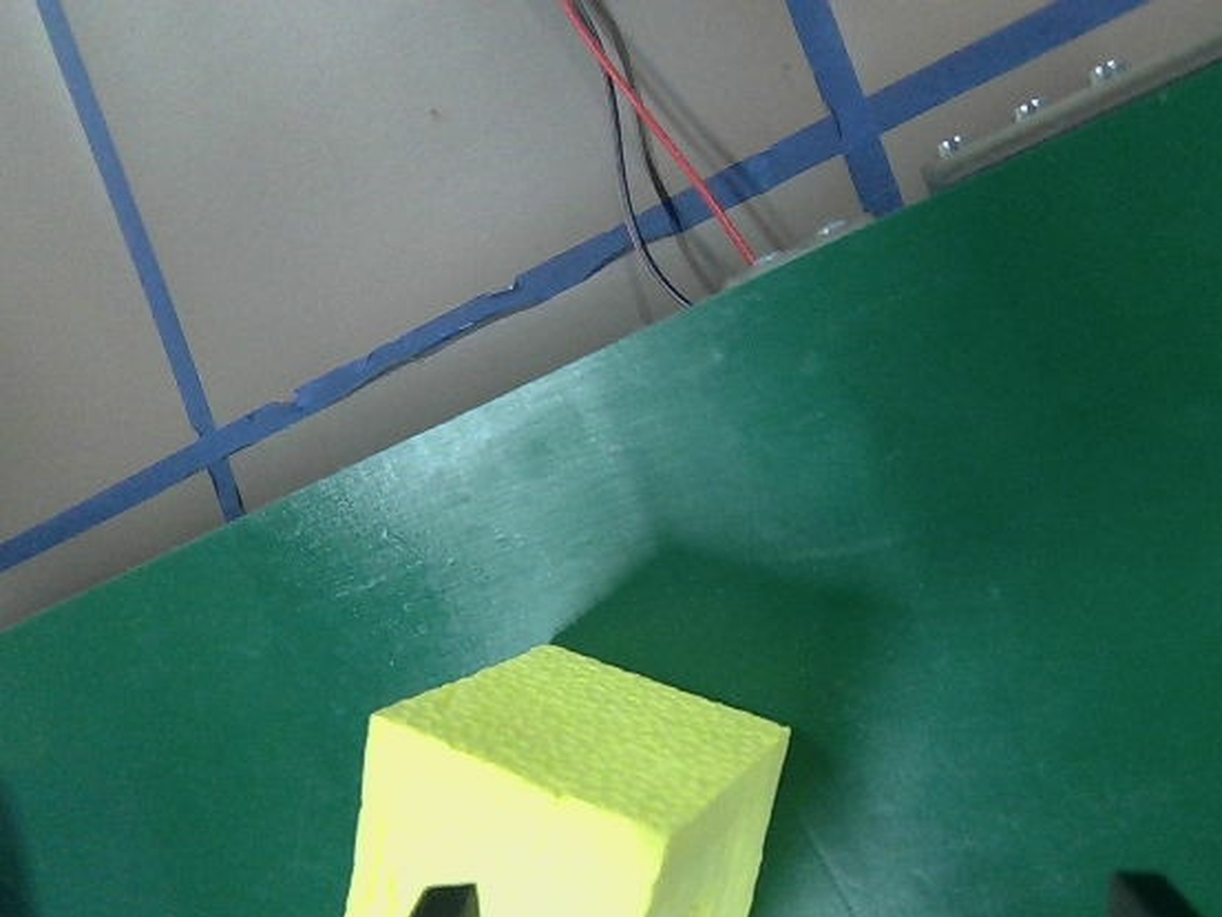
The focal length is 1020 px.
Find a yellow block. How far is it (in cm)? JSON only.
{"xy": [564, 849], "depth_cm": 16.8}
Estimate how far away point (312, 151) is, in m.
0.32
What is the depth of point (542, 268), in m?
0.29
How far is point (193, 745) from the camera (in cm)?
27.4
